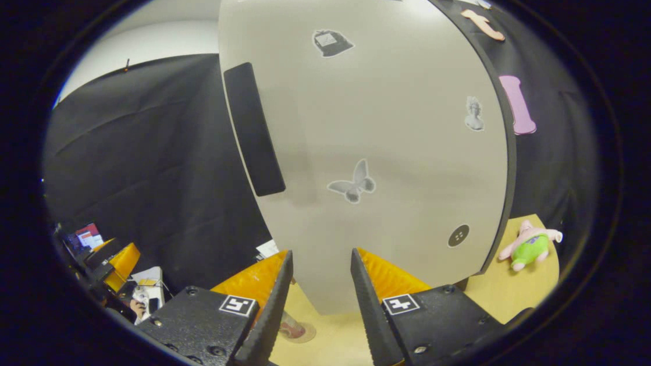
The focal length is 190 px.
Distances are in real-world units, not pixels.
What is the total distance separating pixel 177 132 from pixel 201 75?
1.342ft

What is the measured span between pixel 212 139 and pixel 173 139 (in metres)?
0.296

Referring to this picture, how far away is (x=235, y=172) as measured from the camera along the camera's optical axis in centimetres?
81.8

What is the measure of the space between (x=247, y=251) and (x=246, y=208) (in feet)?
0.916

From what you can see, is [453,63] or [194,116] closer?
[453,63]

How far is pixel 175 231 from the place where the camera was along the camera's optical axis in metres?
0.830

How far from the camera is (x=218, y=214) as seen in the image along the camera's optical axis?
84.3cm

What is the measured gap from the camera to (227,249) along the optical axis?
34.55 inches

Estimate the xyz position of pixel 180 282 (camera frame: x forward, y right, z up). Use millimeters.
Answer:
(576, -688, -553)

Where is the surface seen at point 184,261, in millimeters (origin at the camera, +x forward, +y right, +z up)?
(728, -767, -497)

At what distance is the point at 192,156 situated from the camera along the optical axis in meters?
0.804

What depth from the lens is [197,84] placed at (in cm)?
75.0

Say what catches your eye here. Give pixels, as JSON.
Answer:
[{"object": "round coaster", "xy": [309, 333]}]

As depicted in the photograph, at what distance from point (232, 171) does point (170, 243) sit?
0.684 m

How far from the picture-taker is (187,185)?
82.1cm

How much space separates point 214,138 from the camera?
0.798m

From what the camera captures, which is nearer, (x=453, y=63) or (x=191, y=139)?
(x=453, y=63)
